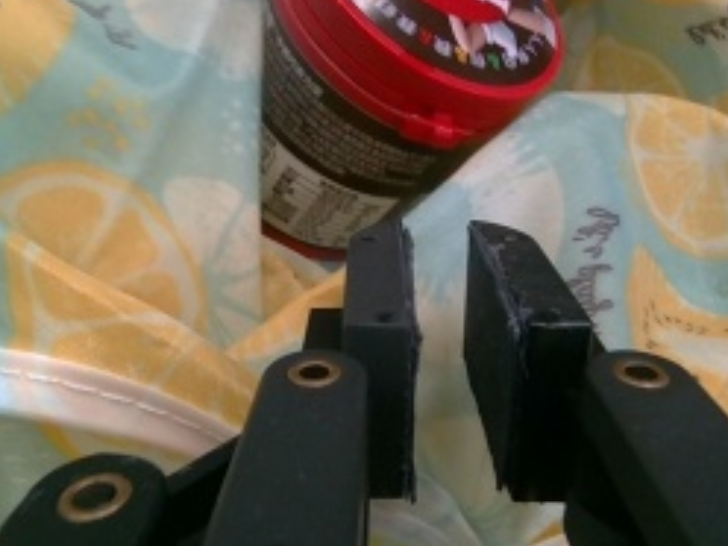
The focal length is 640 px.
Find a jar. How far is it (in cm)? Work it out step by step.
Location: (397, 77)
Edges: (265, 86), (547, 86)
Size in the image = 547 - 265 = 282 px
Actual size ≈ 5.8 cm
Distance = focal length · actual size / size in the image = 640 · 5.8 / 282 = 13.2 cm
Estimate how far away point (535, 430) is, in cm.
8.0
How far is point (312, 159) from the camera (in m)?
0.142
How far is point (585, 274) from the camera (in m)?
0.131
